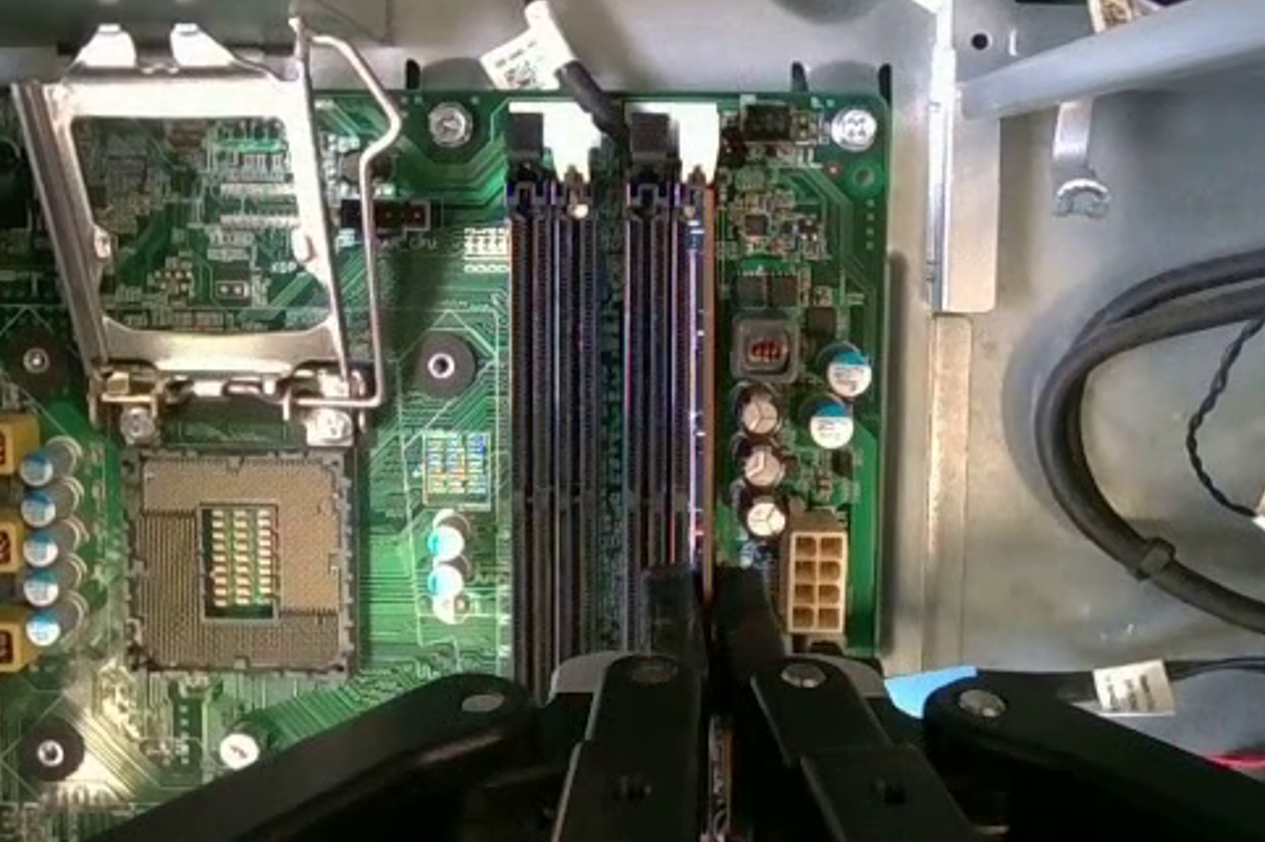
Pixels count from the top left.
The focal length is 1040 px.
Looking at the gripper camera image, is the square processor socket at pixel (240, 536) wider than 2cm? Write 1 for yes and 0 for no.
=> 1
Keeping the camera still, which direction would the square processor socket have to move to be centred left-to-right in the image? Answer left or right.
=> right
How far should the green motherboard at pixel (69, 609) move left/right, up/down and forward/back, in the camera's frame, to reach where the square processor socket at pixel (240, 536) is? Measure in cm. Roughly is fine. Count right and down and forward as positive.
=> [+3, -1, +0]
